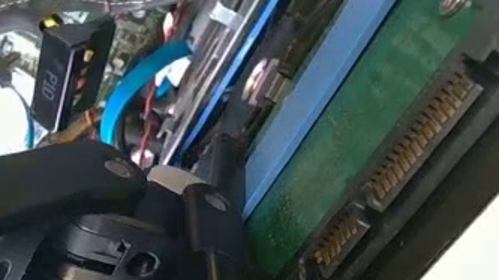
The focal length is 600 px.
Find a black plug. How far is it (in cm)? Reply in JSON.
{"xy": [75, 59], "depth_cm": 11.9}
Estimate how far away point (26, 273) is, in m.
0.100
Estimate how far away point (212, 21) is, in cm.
23.6
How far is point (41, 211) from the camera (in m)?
0.090
